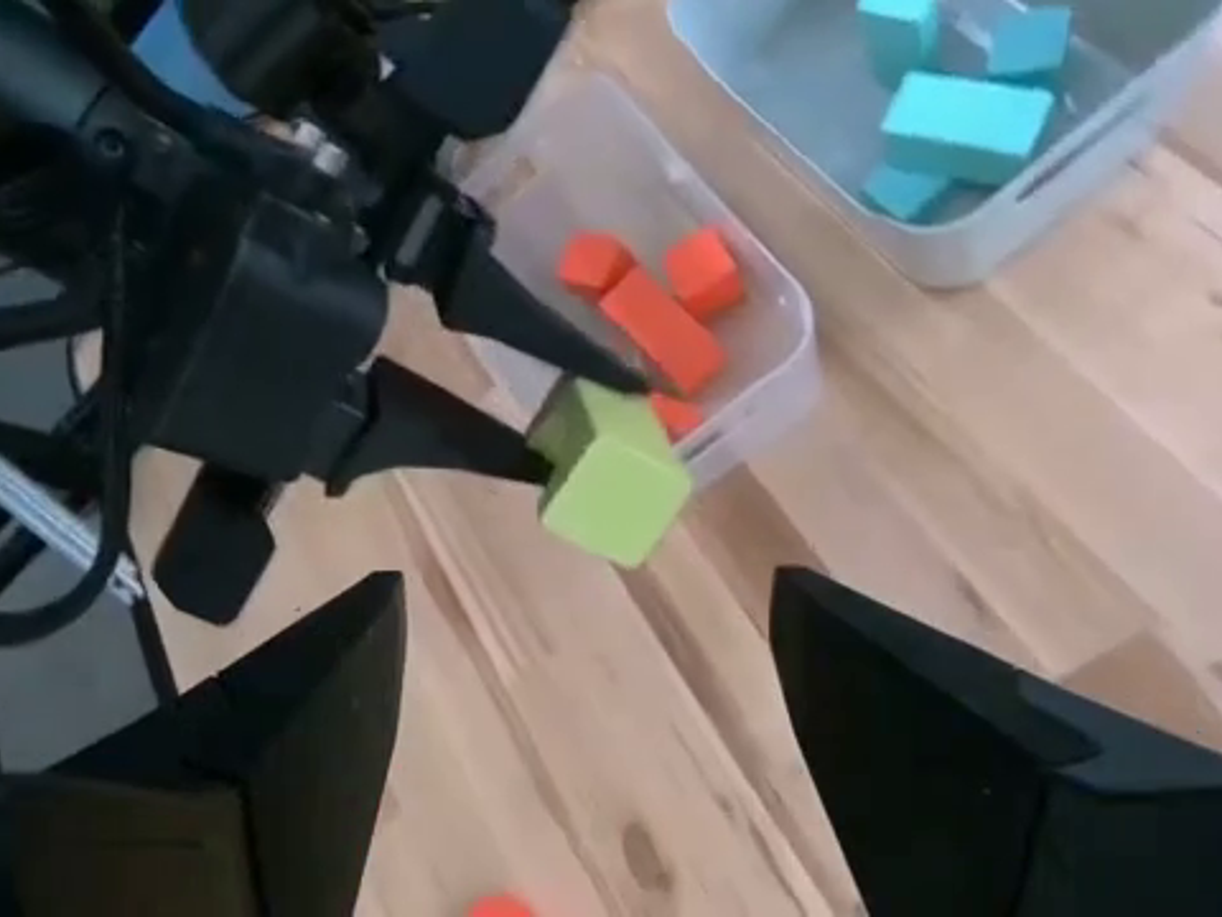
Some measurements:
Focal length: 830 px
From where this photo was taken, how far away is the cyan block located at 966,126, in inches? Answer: Maybe 13.9 in.
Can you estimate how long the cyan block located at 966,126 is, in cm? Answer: Around 6.3 cm long.
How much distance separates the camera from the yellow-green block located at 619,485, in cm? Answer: Close to 20.7 cm.
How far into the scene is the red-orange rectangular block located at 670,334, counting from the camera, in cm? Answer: Estimated at 41.4 cm.
